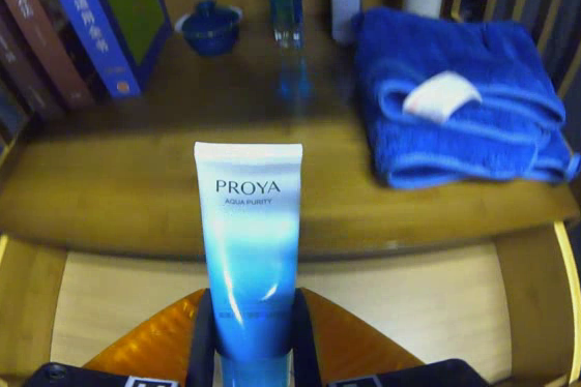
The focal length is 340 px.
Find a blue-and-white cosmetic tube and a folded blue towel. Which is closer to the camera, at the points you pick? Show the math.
Blue-and-white cosmetic tube: pixel (249, 240), depth: about 11.7 cm
Folded blue towel: pixel (461, 95), depth: about 17.9 cm
Comparison: 11.7 < 17.9
Closer: blue-and-white cosmetic tube
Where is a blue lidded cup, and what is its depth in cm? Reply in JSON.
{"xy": [211, 26], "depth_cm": 31.7}
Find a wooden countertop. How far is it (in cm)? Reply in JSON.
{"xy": [145, 188], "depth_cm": 25.2}
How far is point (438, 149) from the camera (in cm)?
19.0
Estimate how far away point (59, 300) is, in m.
0.296
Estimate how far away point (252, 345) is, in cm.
11.4
